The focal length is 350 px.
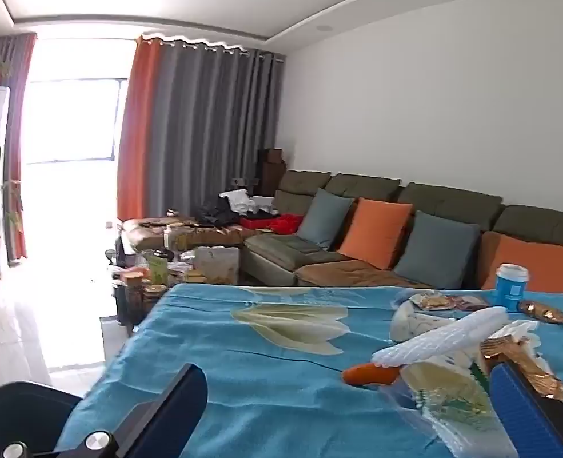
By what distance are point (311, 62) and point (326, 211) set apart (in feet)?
6.569

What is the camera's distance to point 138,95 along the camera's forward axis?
334.6 centimetres

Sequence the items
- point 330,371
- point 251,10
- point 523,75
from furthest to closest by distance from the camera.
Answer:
point 251,10 → point 523,75 → point 330,371

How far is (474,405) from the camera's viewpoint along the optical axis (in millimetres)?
203

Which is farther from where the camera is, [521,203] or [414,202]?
[414,202]

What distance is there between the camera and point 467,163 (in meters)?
1.947

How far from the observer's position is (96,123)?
3.383m

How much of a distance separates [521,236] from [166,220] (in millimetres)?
2735

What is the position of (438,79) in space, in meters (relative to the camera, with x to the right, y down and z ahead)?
(1.049, -1.089, 2.129)

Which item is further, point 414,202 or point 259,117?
point 259,117

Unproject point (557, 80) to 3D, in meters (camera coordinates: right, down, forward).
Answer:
(1.461, -0.895, 1.365)

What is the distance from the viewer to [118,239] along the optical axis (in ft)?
5.451

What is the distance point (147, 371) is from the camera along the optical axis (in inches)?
11.83

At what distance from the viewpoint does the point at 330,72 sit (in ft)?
10.682

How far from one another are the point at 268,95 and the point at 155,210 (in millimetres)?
1876

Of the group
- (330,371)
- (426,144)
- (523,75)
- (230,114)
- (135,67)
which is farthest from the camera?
(230,114)

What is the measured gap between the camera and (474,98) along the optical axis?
1881 millimetres

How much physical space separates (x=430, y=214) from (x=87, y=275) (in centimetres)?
279.6

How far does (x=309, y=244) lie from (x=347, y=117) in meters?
1.328

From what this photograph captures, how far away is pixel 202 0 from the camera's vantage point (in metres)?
2.638

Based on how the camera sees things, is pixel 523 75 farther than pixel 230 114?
No

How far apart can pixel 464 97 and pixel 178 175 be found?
9.679 ft

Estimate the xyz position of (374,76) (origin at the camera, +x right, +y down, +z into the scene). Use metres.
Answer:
(0.733, -1.312, 2.699)
